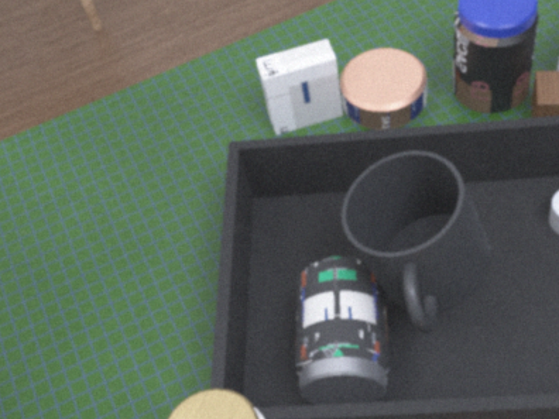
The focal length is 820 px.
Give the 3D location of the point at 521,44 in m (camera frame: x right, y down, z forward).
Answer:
(0.216, -0.147, 0.725)

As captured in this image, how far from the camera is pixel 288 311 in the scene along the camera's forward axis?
699 millimetres

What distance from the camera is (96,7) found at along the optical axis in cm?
234.7

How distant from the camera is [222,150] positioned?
822mm

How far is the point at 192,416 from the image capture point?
494mm

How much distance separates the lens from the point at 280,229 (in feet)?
2.464

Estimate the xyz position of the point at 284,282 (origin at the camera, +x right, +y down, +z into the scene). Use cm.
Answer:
(0.5, 6.4, 71.6)

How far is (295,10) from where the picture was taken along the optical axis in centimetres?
221.9

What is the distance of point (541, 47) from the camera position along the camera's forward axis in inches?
33.12

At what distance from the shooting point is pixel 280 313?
2.292 ft

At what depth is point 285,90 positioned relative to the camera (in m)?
0.779
